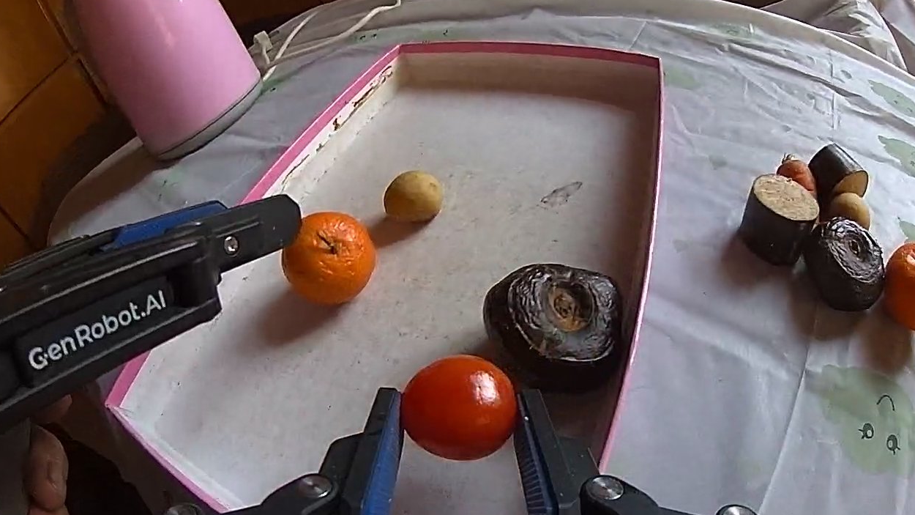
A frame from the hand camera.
If the pink kettle and the red tomato located at (460, 401) were packed in a box in reverse order from how the photo shows them, which side would the pink kettle be on, right or left? Right
In a horizontally flipped copy of this photo, which side of the pale round fruit located at (412, 196) would the pink kettle be on: left or right? Right
In a camera coordinate system whose z axis points into the scene, would the pink kettle sit at a higher z than the pale round fruit located at (412, 196)? Yes
Would a student be correct in claiming the camera is closer to the red tomato located at (460, 401) than to the pink kettle? Yes
